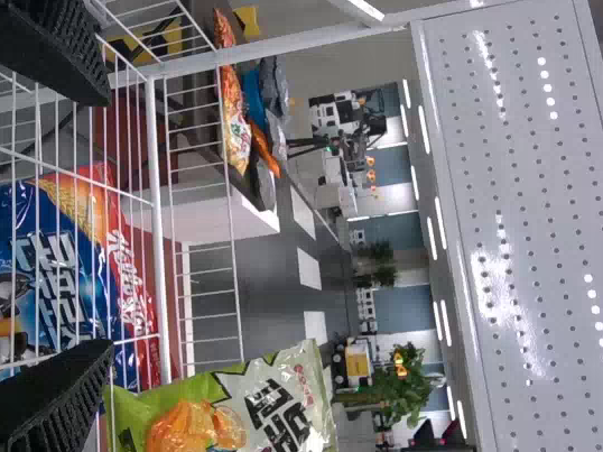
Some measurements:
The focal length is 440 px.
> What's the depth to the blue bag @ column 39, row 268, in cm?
42.0 cm.
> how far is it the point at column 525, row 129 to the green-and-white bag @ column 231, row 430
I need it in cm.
43.9 cm.
